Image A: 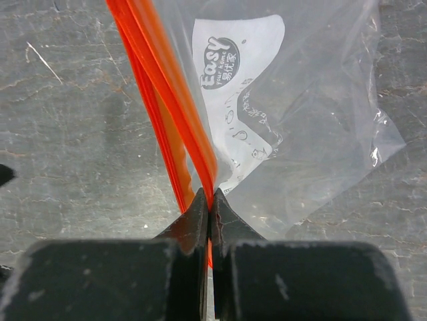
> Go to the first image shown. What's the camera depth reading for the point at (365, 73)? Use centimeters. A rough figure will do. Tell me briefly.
Relative to the camera, the point at (365, 73) sits at a depth of 29 centimeters.
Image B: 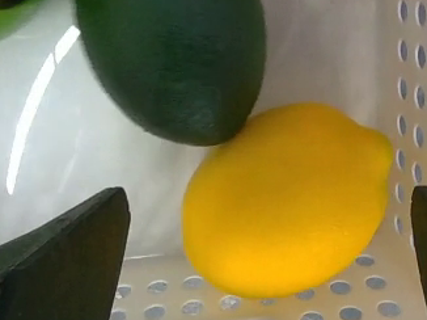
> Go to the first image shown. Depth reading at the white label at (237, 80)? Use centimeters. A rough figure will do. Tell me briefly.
Looking through the camera, the white label at (237, 80) is about 30 centimeters away.
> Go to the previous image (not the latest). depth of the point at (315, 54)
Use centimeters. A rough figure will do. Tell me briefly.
The point at (315, 54) lies at roughly 29 centimeters from the camera.
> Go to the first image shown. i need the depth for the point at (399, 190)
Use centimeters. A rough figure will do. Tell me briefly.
The point at (399, 190) sits 30 centimeters from the camera.
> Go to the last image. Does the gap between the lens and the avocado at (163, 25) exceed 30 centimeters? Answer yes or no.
no
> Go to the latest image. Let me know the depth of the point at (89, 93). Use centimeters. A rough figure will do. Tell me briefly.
The range from the camera to the point at (89, 93) is 21 centimeters.
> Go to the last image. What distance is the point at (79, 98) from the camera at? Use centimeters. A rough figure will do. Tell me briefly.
Measured from the camera, the point at (79, 98) is 21 centimeters away.
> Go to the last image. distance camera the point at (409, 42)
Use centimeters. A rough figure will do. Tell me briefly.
The range from the camera to the point at (409, 42) is 18 centimeters.
